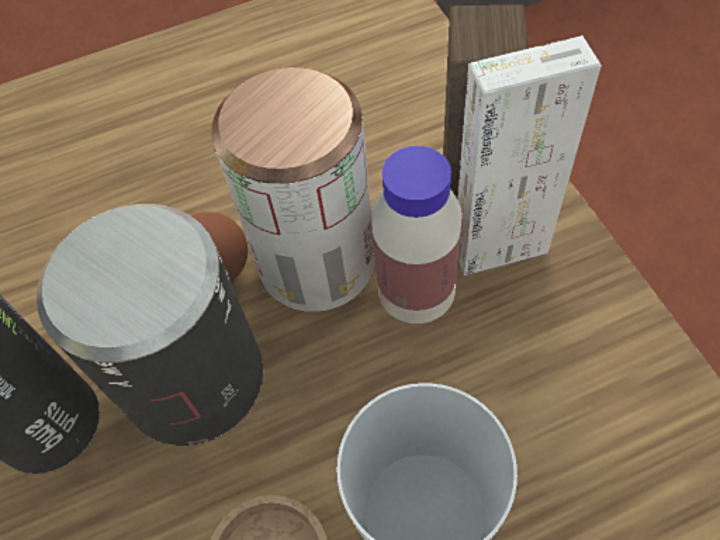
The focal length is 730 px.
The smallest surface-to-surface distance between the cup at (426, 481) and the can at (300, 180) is 0.085 meters.
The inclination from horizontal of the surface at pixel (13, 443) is 90 deg.
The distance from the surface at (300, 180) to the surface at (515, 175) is 0.105 meters.
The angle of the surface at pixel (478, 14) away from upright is 90 deg.
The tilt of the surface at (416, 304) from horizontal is 90 deg.
